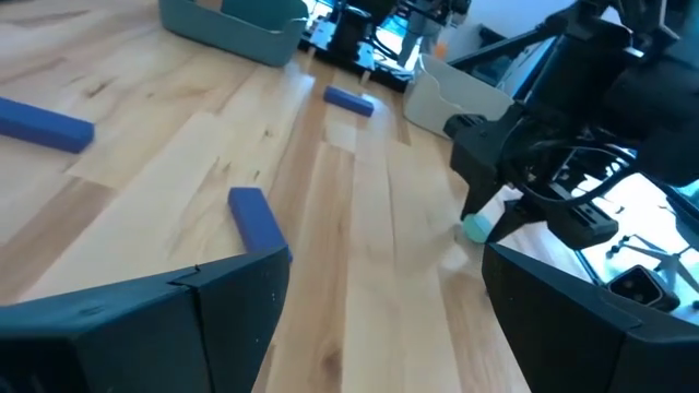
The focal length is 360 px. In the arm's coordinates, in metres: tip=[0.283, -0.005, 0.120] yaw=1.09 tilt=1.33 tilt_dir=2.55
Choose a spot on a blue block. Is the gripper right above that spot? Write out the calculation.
Blue block: at (30, 123)
Where the gripper would land: below the image
Offset right in the image ~ -0.210 m
Offset up in the image ~ 0.151 m
Image right, in the arm's axes = (cos(yaw), sin(yaw)) = (cos(1.09), sin(1.09)) = (0.462, 0.887)
Image up, in the arm's axes = (-sin(yaw), cos(yaw)) = (-0.887, 0.462)
Move = offset right * image right + offset up * image up = -0.210 * (0.462, 0.887) + 0.151 * (-0.887, 0.462) = (-0.231, -0.117) m
New position = tip + move = (0.283, -0.005) + (-0.231, -0.117) = (0.052, -0.122) m
Length of the move = sqrt((-0.231)**2 + (-0.117)**2) = 0.259 m
Lined up (within 0.02 m)? 0.259 >= 0.02, so no
